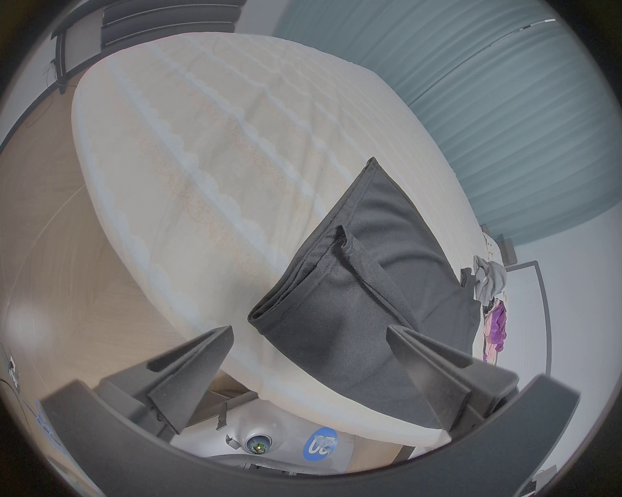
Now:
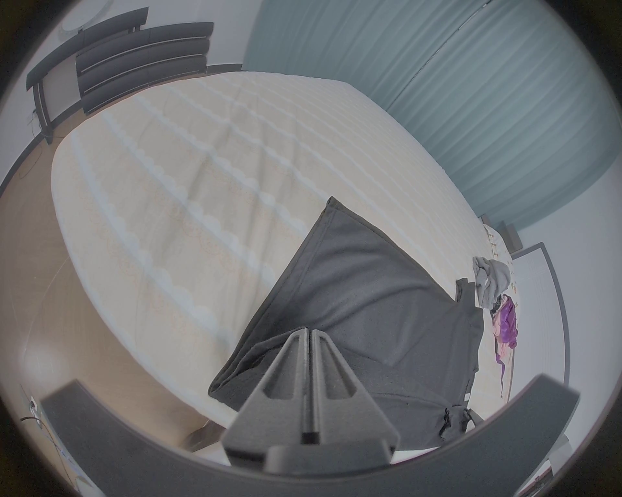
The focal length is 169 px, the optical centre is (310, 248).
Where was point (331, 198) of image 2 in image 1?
[373, 158]
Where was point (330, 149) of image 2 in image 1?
[367, 121]
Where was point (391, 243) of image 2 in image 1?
[417, 213]
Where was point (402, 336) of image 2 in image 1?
[424, 300]
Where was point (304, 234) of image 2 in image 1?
[350, 181]
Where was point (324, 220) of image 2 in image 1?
[367, 174]
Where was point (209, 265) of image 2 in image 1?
[263, 181]
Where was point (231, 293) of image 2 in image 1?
[283, 214]
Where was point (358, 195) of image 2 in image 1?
[391, 166]
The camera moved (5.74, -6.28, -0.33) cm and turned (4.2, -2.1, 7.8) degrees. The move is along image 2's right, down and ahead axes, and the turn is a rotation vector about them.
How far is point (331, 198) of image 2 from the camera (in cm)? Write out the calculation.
Same point in image 1: (373, 158)
Lens distortion: too large to triangulate
Estimated depth ≈ 25.5 cm
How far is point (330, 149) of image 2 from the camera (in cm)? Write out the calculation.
Same point in image 1: (367, 121)
Lens distortion: too large to triangulate
Estimated depth ≈ 33.0 cm
